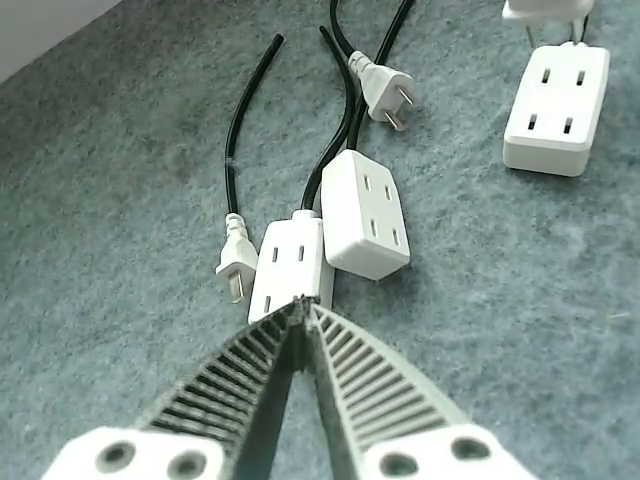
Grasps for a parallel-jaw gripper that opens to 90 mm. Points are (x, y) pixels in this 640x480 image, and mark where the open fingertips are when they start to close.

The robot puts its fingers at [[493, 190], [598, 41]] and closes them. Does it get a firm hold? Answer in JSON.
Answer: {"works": true}

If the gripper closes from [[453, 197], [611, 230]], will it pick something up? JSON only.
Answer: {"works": false, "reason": "misses"}

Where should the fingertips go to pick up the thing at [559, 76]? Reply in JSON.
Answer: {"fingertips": [[491, 109], [634, 120]]}

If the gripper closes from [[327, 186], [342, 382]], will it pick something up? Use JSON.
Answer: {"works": false, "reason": "blocked"}

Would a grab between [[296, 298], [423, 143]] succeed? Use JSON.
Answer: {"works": false, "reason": "blocked"}

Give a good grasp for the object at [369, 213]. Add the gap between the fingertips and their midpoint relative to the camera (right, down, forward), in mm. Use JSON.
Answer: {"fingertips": [[310, 236], [433, 212]], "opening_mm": 54, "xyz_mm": [21, -6, 191]}

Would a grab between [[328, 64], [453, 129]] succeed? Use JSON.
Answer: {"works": true}

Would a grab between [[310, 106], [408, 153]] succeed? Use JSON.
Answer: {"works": false, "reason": "slips"}

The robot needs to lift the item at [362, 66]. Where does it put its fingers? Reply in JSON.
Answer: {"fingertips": [[337, 67], [438, 125]]}

